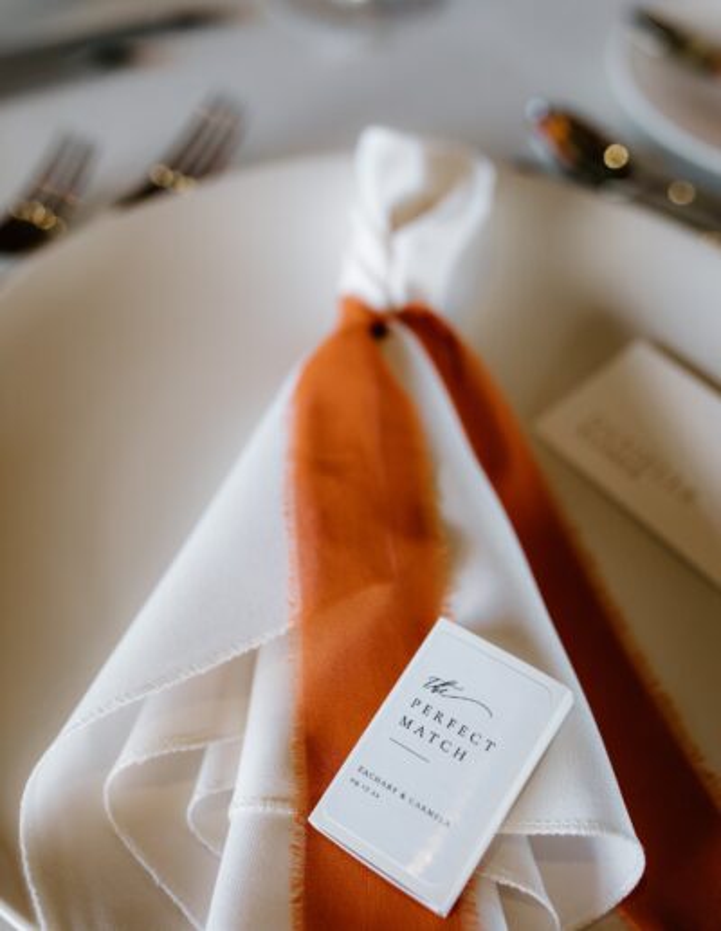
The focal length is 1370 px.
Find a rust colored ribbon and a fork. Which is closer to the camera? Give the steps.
Rust colored ribbon: pixel (355, 596), depth ≈ 34.5 cm
Fork: pixel (193, 152), depth ≈ 50.2 cm
Compare the depths: 34.5 < 50.2
Answer: rust colored ribbon
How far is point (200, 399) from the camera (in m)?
0.433
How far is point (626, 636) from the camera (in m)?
0.378
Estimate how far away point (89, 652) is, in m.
0.371
